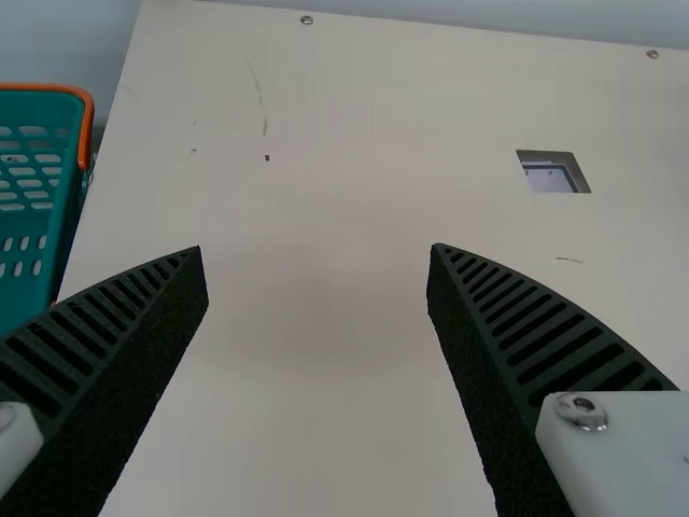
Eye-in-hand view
Q: Report the depth value at the basket at pixel (x=50, y=88). Round it.
A: Depth: 16 in.
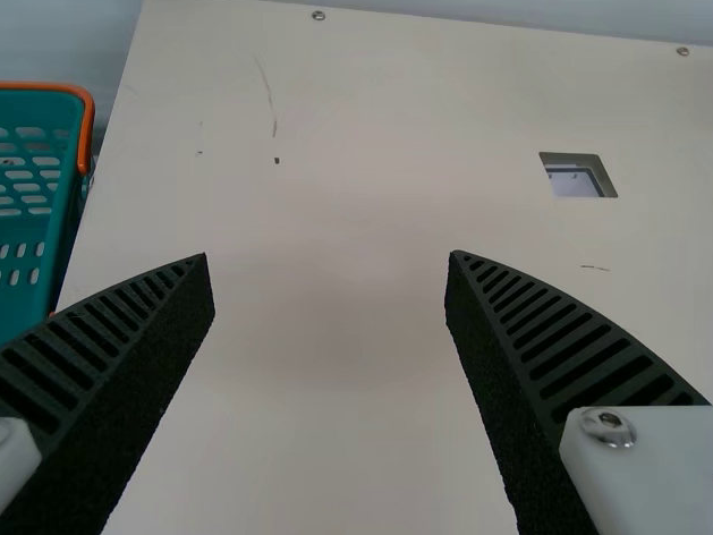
Q: Report the depth value at the basket at pixel (x=31, y=198). Round it.
A: Depth: 20 in.
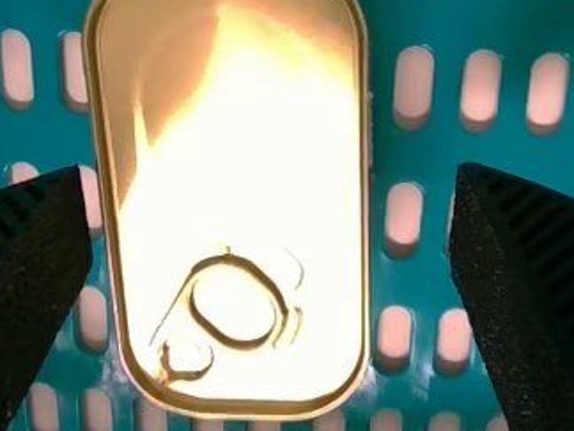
Q: Report the depth value at the can at pixel (x=232, y=164). Round it.
A: Depth: 6 in.
